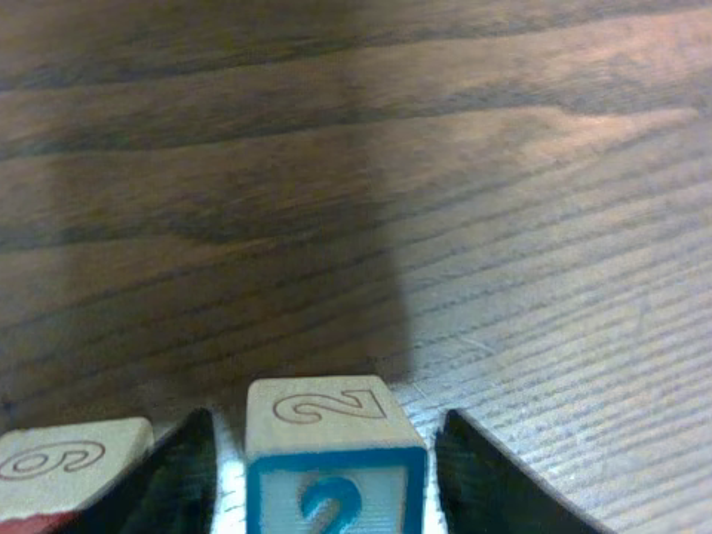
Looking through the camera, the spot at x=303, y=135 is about 4 inches away.
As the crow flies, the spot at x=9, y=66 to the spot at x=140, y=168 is 1 inch.
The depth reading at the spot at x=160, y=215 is 4 inches.
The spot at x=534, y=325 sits 4 inches from the camera.
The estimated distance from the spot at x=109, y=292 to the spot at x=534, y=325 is 4 inches.
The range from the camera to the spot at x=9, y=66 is 3 inches.
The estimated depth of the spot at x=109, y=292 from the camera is 4 inches.
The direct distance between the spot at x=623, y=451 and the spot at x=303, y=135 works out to 4 inches.
